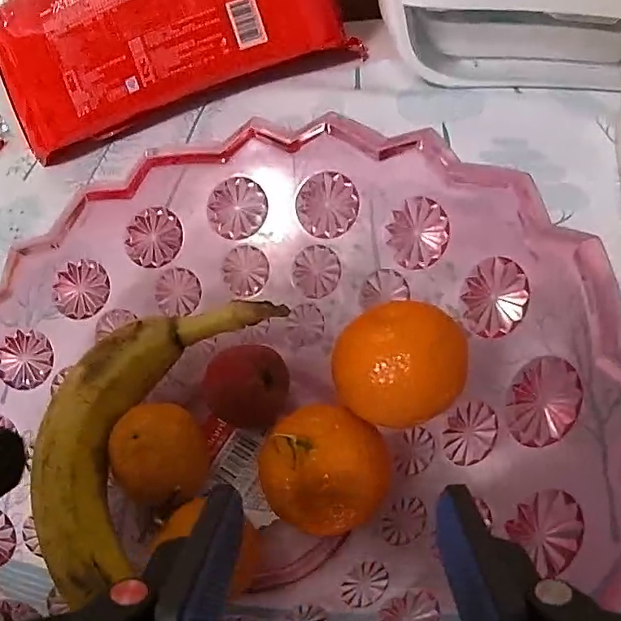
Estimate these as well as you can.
Consider two statements: the banana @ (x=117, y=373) is to the right of the small red fruit @ (x=248, y=381), and the banana is to the left of the small red fruit @ (x=248, y=381). Which statement holds, the second claim or the first claim?
Answer:
the second claim
Should a gripper that must stay clear of the banana avoid moving right from the small red fruit @ (x=248, y=381), as seen by the camera?
Answer:
no
Shifting my gaze from the orange @ (x=402, y=355) to the red package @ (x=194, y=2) in this shot, do my eyes move right or left?
Answer:
left
Rotate the picture 270 degrees clockwise. Does the orange @ (x=402, y=355) end up above or below the red package?
Answer:
above
Scanning this photo from bottom to top, which of the red package or the small red fruit @ (x=248, y=381) do you reach last?
Answer:
the red package
